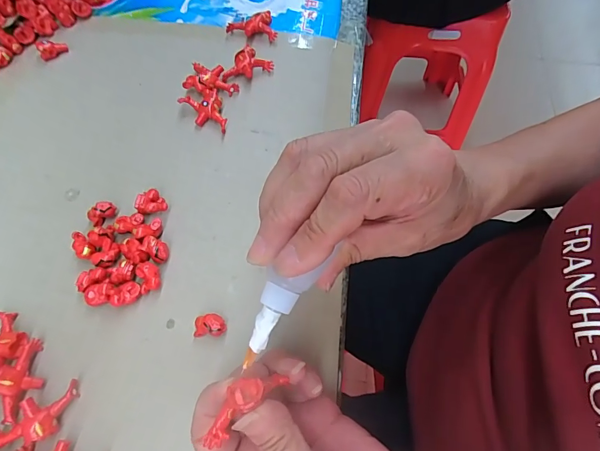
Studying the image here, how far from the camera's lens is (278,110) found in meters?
0.35

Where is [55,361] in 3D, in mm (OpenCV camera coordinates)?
(-158, 87, 251)

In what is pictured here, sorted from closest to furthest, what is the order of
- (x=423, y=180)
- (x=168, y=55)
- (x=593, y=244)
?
(x=423, y=180) → (x=593, y=244) → (x=168, y=55)

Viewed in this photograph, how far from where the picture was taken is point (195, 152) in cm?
32.5

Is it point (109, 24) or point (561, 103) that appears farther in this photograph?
point (561, 103)

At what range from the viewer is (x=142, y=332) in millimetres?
260

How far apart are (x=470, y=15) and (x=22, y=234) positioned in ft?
2.84

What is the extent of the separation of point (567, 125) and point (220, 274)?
0.30 meters

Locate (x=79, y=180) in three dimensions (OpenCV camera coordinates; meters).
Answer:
(-0.175, -0.036, 0.309)

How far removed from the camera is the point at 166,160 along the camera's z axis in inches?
12.58

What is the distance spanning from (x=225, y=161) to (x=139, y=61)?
14.7 centimetres

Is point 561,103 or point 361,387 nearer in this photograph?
point 361,387

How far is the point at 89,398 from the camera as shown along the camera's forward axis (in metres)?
0.24

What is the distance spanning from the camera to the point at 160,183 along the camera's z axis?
0.31 m

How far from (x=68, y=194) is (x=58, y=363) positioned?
0.420ft

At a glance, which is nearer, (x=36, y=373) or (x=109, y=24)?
(x=36, y=373)

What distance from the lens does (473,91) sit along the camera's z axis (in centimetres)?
100.4

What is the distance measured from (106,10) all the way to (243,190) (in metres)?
0.27

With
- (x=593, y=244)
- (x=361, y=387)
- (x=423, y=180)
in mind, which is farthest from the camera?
(x=361, y=387)

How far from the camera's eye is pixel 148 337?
0.850 ft

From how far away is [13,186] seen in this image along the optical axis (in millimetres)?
306

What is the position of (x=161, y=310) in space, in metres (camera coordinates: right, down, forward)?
(-0.095, 0.059, 0.268)
